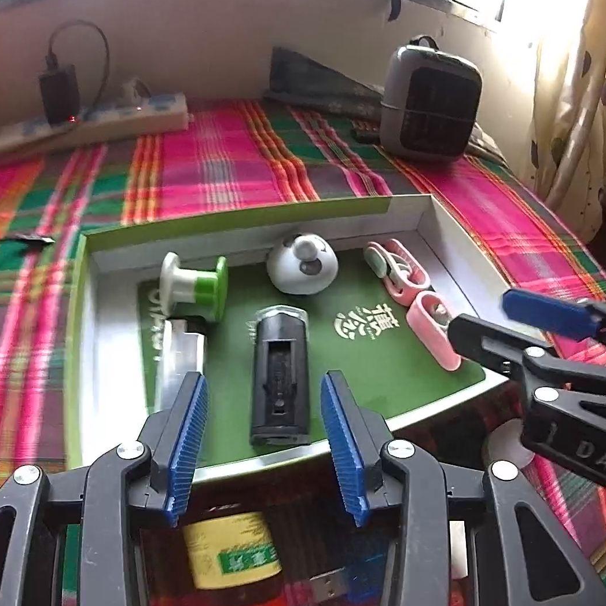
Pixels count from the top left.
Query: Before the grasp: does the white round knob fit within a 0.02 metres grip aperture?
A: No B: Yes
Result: A
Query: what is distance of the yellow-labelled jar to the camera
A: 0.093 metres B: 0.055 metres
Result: A
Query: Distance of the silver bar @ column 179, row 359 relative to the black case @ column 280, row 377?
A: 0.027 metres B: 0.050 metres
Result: B
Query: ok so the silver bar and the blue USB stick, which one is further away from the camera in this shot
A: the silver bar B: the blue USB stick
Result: A
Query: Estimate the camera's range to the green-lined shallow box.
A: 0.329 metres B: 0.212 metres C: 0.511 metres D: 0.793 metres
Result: B
